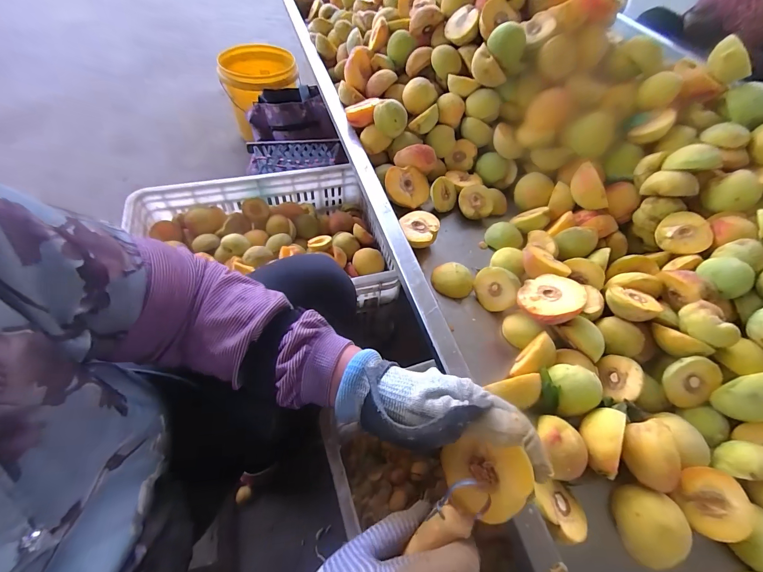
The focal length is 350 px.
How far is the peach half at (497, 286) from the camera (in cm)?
47.5
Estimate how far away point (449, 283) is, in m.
0.49
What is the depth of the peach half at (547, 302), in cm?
43.0
